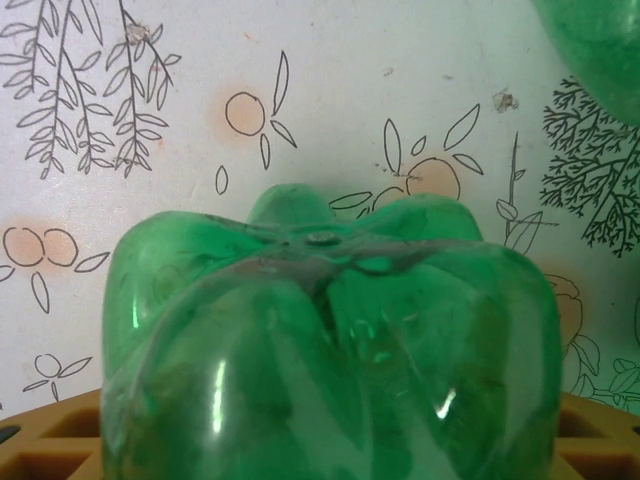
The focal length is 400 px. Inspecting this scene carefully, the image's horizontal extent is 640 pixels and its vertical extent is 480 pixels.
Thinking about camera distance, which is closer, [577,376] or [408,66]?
[408,66]

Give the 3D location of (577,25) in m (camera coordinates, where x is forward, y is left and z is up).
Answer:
(0.071, -0.047, 0.039)

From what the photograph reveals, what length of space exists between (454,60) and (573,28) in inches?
0.84

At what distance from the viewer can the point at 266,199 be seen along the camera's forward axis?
83 mm

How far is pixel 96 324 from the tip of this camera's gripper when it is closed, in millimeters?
56

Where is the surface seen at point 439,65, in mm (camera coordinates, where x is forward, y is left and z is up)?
(76, -23, 34)

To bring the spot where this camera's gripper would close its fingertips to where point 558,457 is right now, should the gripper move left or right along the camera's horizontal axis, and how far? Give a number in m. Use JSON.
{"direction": "right", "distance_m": 0.033}

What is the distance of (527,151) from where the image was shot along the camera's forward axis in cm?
8.2

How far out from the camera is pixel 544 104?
0.079 metres

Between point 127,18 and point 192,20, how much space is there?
0.040 feet

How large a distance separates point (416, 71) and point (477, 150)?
0.021 metres

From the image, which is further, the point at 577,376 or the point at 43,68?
the point at 577,376

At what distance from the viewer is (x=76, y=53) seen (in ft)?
0.246

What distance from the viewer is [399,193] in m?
0.084

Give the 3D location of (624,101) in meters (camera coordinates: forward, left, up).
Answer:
(0.077, -0.060, 0.027)

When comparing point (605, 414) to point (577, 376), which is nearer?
point (605, 414)

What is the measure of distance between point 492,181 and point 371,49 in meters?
0.037

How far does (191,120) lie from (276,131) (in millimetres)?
17

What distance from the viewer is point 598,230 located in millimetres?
88

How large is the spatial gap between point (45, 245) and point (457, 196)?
92 mm

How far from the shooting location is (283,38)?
0.244 feet

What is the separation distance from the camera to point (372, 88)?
7.7cm

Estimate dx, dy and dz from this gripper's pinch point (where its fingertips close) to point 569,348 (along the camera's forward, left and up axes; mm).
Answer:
(4, -61, 7)

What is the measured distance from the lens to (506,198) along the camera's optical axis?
0.279ft
